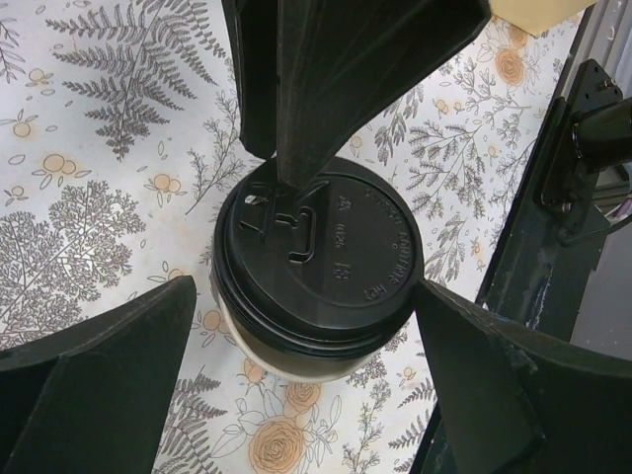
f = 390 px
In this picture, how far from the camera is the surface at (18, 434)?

Roughly 6.1 centimetres from the viewpoint.

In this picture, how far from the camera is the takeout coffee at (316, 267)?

Roughly 14.5 centimetres from the viewpoint.

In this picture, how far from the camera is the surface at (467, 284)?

Roughly 34.1 centimetres from the viewpoint.

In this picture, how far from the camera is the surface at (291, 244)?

Roughly 14.6 centimetres from the viewpoint.

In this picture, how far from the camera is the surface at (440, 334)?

Roughly 12.2 centimetres from the viewpoint.

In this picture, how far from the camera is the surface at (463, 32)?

Roughly 11.3 centimetres from the viewpoint.

